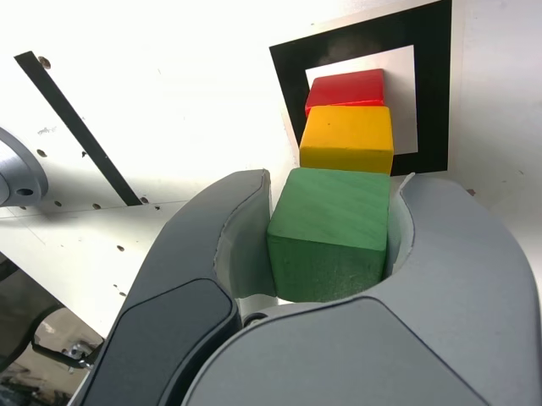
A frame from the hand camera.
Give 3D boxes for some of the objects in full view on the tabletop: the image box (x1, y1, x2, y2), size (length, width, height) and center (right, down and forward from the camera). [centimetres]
red block: [305, 69, 384, 116], [4.0, 0.7, 3.7], [4.1, -6.4, 18.4] cm

